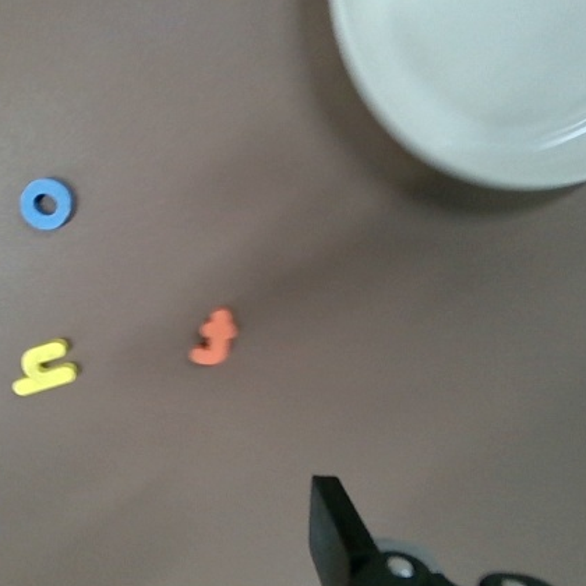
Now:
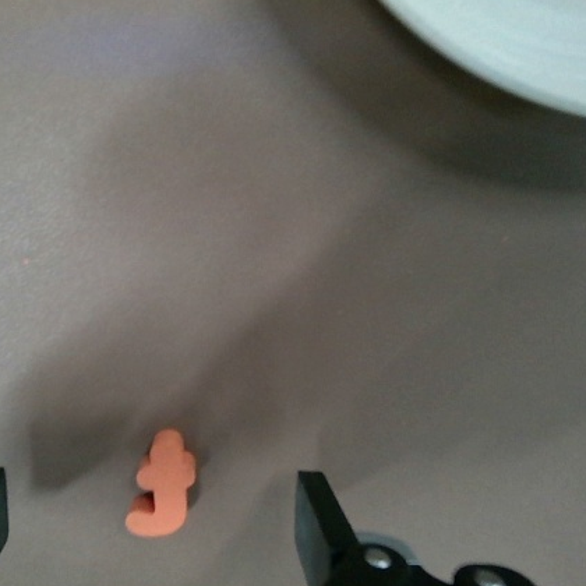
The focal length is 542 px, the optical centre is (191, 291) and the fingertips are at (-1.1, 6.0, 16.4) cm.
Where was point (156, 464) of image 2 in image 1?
[213, 324]
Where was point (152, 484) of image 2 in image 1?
[210, 334]
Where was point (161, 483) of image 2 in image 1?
[215, 335]
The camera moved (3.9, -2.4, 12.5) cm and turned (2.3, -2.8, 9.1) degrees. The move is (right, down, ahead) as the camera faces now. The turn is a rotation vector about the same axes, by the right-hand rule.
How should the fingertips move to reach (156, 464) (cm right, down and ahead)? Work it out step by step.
Same point in image 1: (213, 324)
Lens distortion: small
With the camera's turn undone = (213, 324) rotated by (-2.3, 2.8, -9.1) degrees = (246, 340)
Disparity in y = 340 - 464 = -124 px
Pixels from centre = 340 - 291 = 49 px
Depth = (focal length * move down - pixels from centre * move ahead) / disparity = (542 * (-2.4) - 49 * 12.5) / (-124) = (-1300.8 - 612.5) / (-124) = -1913.3 / (-124) = 15.4 cm
Right of the camera = (x - centre x) * depth / focal length = (156 - 191) * 15.4 / 542 = -1.0 cm
Down from the camera = (y - centre y) * depth / focal length = (464 - 291) * 15.4 / 542 = 4.9 cm
Offset = (right, down, depth) - fingertips = (-1.0, 4.9, 15.4) - (-1.1, 6.0, 16.4) = (0.1, -1.1, -1.0) cm
Between the fingers? maybe
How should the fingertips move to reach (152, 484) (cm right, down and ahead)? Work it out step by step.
Same point in image 1: (210, 334)
Lens distortion: small
With the camera's turn undone = (210, 334) rotated by (-2.3, 2.8, -9.1) degrees = (245, 350)
Disparity in y = 350 - 484 = -134 px
Pixels from centre = 350 - 291 = 59 px
Depth = (focal length * move down - pixels from centre * move ahead) / disparity = (542 * (-2.4) - 59 * 12.5) / (-134) = (-1300.8 - 737.5) / (-134) = -2038.3 / (-134) = 15.2 cm
Right of the camera = (x - centre x) * depth / focal length = (152 - 191) * 15.2 / 542 = -1.1 cm
Down from the camera = (y - centre y) * depth / focal length = (484 - 291) * 15.2 / 542 = 5.4 cm
Offset = (right, down, depth) - fingertips = (-1.1, 5.4, 15.2) - (-1.1, 6.0, 16.4) = (0.0, -0.6, -1.2) cm
Between the fingers? yes
